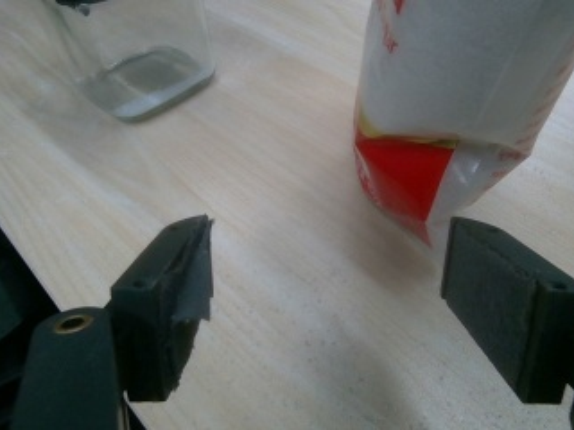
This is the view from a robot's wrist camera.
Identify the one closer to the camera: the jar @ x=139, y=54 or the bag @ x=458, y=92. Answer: the bag
